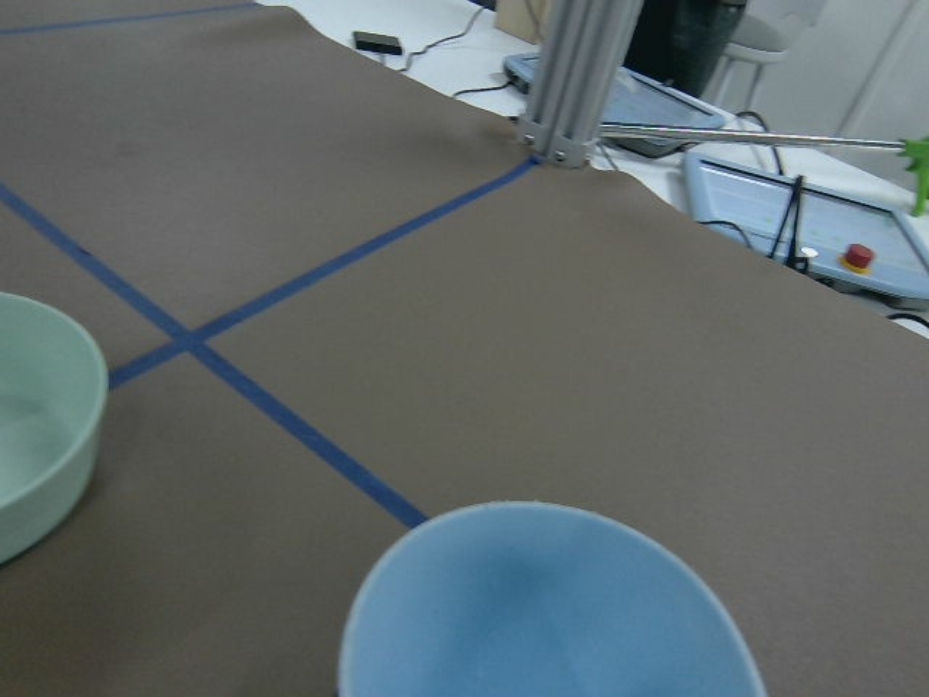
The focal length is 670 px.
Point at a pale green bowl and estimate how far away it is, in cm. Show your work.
Pixel: (52, 369)
Endpoints: (53, 310), (53, 527)
Span in the image = 527 − 310 = 217 px
Real span ≈ 8.8 cm
Depth = focal length × real span / span in the image = 670 × 8.8 / 217 = 27.2 cm
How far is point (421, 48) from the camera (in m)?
0.996
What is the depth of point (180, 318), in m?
0.355
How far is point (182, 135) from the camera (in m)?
0.499
